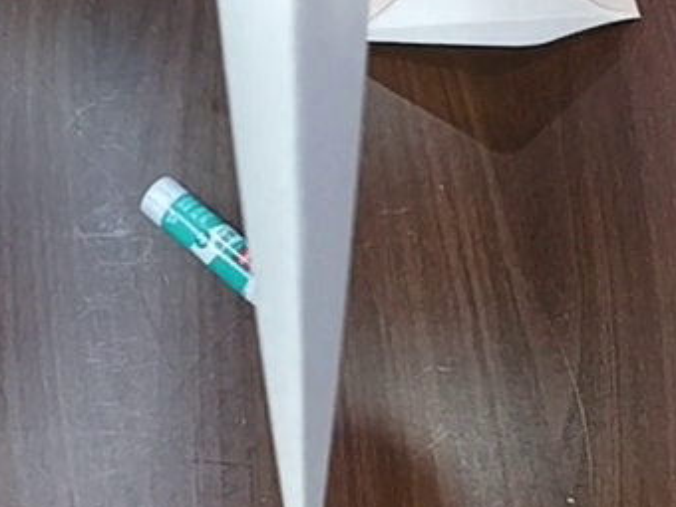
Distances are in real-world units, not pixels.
Please give distance of the point at (452, 24) from the point at (593, 225). A rough figure will do. Write numbers in words.
Five inches
Depth estimate for the point at (213, 450), please. A rough figure will do. Write numbers in words.
Eleven inches
the depth at the point at (651, 390)? A rough figure will do. Write numbers in words.
Eleven inches
How far away does the point at (571, 211) sit from the point where this was shot? A rough figure will do. Write numbers in words.
Twelve inches
please estimate depth for the point at (593, 225)
A rough figure will do. Write numbers in words.
Twelve inches
What depth would a depth sensor at the camera report for the point at (396, 181)? A rough figure will do. Write numbers in words.
Twelve inches
